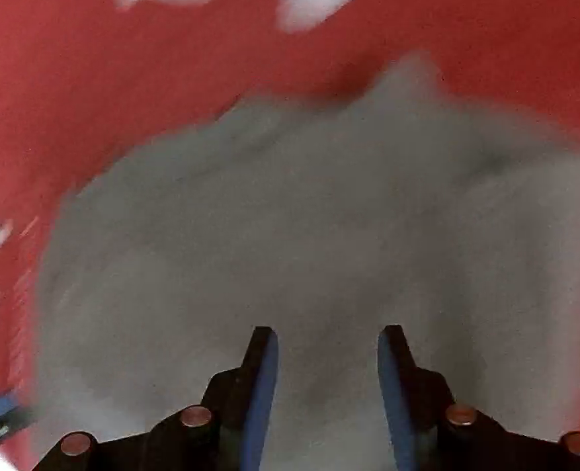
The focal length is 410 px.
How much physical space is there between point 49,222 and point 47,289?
0.107 metres

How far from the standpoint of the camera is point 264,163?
233mm

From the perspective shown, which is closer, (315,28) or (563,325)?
(563,325)

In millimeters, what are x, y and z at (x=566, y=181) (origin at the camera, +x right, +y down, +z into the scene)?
(113, -22, 138)

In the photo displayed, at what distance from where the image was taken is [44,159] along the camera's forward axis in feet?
1.067

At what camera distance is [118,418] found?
0.266 meters

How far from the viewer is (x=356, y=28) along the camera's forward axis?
0.177 metres

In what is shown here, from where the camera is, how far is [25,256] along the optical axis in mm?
515

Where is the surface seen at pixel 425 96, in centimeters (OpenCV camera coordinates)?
(6.5, -6.8, 18.2)

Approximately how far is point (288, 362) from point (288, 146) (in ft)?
0.381

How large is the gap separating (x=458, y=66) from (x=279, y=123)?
10.5cm

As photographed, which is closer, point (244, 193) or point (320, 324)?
point (320, 324)

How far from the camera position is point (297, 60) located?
20.6 centimetres

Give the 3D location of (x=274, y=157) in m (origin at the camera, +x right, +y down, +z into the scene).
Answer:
(-0.009, -0.045, 0.229)

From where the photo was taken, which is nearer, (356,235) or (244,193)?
(356,235)

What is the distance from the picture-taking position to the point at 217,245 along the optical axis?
24.2 centimetres

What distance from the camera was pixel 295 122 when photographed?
0.734 ft

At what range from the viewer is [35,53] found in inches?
7.92

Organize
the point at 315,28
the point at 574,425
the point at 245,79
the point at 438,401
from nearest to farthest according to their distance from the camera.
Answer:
the point at 438,401, the point at 574,425, the point at 315,28, the point at 245,79

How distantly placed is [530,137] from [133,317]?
0.272 meters

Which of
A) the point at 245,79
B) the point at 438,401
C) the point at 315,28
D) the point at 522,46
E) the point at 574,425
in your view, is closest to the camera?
the point at 438,401

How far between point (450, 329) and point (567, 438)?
0.089m

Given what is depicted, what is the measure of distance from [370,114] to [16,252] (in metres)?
0.616
